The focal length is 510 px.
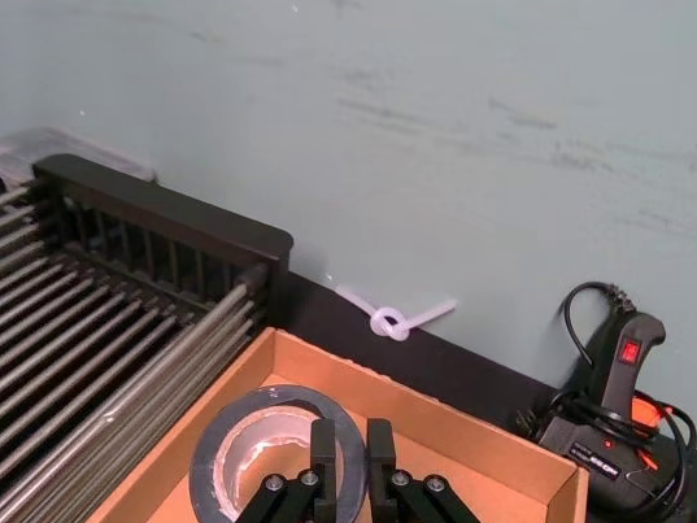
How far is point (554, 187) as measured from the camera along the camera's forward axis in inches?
11.87

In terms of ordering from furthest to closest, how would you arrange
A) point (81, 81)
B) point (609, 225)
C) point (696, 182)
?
point (81, 81)
point (609, 225)
point (696, 182)

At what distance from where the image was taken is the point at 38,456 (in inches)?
10.80

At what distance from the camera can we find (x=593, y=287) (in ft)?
1.035

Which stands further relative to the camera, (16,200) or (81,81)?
(81,81)

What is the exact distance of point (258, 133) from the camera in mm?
396

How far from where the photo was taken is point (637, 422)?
0.902 feet

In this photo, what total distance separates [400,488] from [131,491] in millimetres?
151

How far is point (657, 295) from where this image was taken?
29.9 cm

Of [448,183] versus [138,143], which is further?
[138,143]

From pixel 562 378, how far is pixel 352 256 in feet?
0.581

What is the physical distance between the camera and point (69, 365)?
32.4 centimetres

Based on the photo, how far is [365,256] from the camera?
1.311 ft

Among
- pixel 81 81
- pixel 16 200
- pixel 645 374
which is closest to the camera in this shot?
pixel 645 374

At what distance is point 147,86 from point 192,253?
0.163 m

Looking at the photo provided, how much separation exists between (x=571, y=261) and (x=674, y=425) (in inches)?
4.12

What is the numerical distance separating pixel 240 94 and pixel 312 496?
0.318 metres

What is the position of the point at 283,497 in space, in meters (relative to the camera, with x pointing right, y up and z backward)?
(-0.019, -0.069, -0.146)

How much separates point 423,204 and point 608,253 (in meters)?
0.117

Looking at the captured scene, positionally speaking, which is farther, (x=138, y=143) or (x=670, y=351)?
(x=138, y=143)

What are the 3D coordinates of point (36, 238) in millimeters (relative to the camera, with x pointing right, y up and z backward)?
(-241, 18, -386)

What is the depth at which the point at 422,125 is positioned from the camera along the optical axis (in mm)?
326

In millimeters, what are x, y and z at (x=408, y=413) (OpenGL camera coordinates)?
(36, -93, -310)
